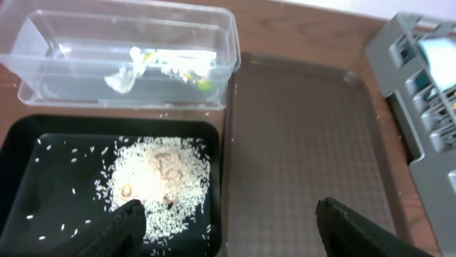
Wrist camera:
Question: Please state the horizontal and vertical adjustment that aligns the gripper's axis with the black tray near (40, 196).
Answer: Left by 24.5 centimeters; down by 13.6 centimeters

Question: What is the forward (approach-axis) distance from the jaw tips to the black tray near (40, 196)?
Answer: 15.6 centimeters

